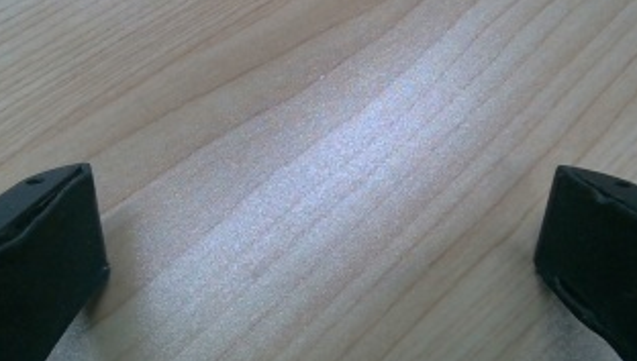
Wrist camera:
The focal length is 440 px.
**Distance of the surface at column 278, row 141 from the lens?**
10.6 centimeters

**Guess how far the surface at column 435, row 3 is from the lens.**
12.8 centimeters

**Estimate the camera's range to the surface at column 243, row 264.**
9.4 centimeters

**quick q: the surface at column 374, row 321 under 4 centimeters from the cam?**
no

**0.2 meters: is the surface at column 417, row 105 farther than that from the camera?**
no

